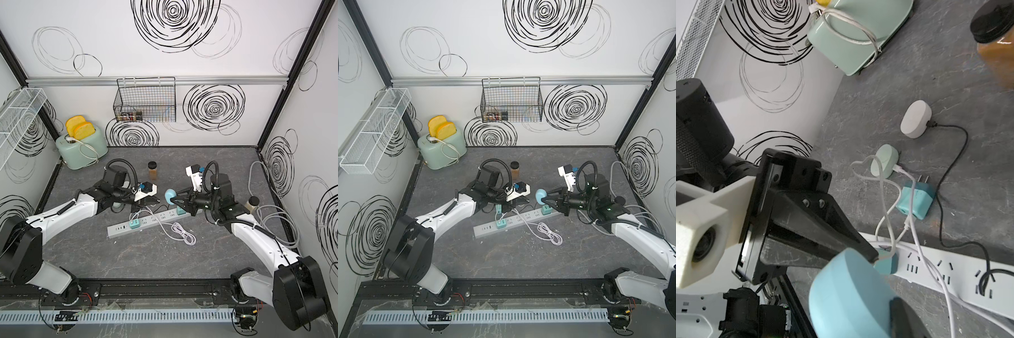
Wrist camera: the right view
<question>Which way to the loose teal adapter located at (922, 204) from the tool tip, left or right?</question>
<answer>In the photo, the loose teal adapter located at (922, 204) is found to the right of the gripper.</answer>
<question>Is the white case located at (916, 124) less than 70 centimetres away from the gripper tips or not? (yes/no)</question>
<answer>yes</answer>
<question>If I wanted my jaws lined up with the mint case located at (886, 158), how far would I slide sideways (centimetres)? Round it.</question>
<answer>To line the gripper up with the mint case located at (886, 158), it needs to move 7 centimetres to the right.</answer>
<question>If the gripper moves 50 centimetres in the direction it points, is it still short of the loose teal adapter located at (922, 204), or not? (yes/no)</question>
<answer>no</answer>
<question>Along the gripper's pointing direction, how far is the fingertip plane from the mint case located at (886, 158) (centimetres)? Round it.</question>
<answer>The axial distance from the jaws to the mint case located at (886, 158) is 33 centimetres.</answer>
